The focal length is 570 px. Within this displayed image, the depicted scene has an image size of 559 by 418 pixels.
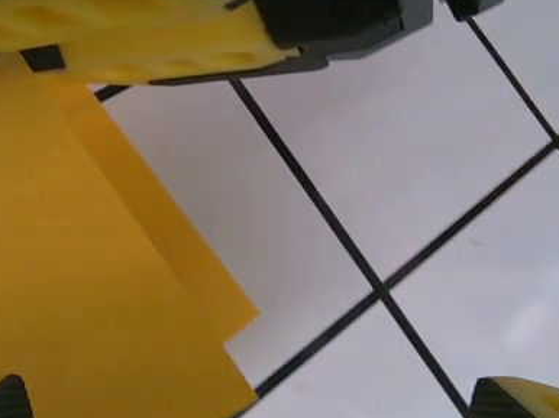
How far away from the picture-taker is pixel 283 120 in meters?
0.191

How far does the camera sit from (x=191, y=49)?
10.1 centimetres

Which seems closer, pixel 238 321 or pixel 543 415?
pixel 543 415

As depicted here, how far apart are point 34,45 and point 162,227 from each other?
0.092 meters

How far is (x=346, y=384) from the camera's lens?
0.178 meters

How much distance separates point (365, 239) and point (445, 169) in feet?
0.140

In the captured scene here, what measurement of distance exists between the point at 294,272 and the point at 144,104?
0.070 metres

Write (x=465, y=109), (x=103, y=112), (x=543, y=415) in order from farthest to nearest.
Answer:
(x=465, y=109) → (x=103, y=112) → (x=543, y=415)

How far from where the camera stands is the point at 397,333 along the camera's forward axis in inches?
7.39

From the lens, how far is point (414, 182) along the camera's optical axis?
20.3 centimetres

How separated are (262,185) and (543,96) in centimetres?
12.6

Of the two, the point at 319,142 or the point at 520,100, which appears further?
the point at 520,100

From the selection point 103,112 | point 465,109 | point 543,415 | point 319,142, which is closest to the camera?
point 543,415

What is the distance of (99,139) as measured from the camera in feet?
0.553

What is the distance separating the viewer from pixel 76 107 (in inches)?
6.62

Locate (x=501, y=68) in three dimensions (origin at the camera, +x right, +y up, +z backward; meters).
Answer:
(0.087, 0.055, -0.228)

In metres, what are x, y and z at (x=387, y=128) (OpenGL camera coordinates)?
(0.038, 0.029, -0.204)

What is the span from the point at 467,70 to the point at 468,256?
72 mm

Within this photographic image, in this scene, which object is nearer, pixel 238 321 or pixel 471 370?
pixel 238 321

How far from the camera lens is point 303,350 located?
0.577ft

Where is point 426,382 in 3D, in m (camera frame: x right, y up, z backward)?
(0.047, -0.056, -0.187)

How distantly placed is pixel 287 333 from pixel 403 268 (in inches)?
1.83

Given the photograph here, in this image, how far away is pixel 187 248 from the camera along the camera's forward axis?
0.171 metres
